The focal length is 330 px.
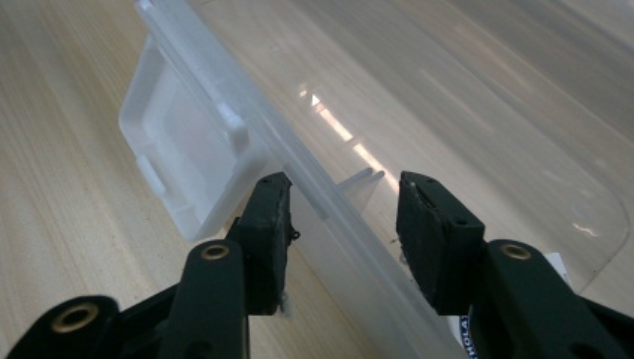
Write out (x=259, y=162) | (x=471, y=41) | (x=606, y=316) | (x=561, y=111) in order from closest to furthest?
(x=606, y=316)
(x=259, y=162)
(x=561, y=111)
(x=471, y=41)

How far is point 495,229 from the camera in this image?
0.603 ft

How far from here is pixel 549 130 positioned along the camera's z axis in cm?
21.8

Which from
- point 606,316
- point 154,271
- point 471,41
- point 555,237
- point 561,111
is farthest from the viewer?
point 471,41

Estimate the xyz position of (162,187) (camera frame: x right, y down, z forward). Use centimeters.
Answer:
(-5.9, 0.3, 12.4)

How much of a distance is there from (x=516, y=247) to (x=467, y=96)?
183 millimetres

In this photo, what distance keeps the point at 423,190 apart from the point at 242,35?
203 mm

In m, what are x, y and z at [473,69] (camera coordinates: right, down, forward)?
(0.116, -0.081, 0.239)

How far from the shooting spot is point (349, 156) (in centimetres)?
19.8

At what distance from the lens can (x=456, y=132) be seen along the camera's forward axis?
0.697ft

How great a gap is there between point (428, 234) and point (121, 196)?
16.5 centimetres

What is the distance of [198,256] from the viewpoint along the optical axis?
0.068 m

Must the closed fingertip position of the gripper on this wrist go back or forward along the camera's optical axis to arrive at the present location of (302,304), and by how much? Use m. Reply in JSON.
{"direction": "forward", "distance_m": 0.048}

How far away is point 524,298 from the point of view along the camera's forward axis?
0.056 m

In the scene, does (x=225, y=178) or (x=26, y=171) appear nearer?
(x=225, y=178)

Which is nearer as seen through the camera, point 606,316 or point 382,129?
point 606,316

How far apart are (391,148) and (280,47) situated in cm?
11.0

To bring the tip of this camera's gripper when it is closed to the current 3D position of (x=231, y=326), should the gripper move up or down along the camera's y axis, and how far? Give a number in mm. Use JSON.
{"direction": "down", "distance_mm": 17}

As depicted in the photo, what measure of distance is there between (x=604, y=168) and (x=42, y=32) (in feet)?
1.278

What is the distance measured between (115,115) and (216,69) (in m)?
0.149

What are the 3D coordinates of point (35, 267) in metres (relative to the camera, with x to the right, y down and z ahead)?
(-0.138, 0.043, 0.158)

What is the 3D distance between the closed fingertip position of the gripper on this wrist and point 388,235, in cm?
7.6

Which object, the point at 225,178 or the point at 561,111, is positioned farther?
the point at 561,111

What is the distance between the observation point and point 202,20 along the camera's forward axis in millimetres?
242

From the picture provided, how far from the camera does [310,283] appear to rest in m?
0.165

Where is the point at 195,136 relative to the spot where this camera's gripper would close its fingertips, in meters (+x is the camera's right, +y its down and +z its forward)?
(-0.051, -0.021, 0.001)

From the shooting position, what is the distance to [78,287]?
0.513ft
